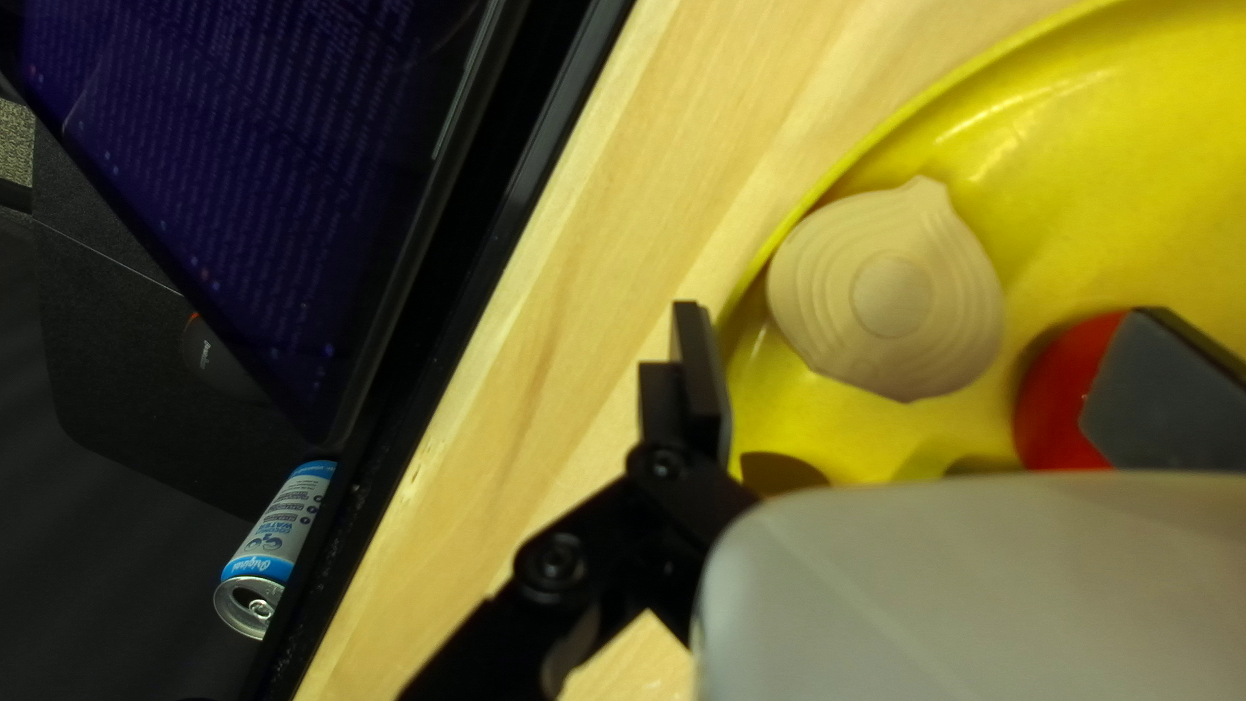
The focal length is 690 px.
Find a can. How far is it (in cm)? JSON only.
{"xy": [280, 544], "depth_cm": 44.2}
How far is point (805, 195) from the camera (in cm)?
17.1
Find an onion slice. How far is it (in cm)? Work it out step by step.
Position in the image: (890, 293)
Edges: (835, 201), (937, 395)
Apparent span = √((937 - 835)² + (395 - 201)²) = 219 px
Actual span ≈ 5.5 cm
Depth = focal length × actual span / apparent span = 690 × 5.5 / 219 = 17.3 cm
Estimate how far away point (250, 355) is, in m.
0.20
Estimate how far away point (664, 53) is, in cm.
16.0
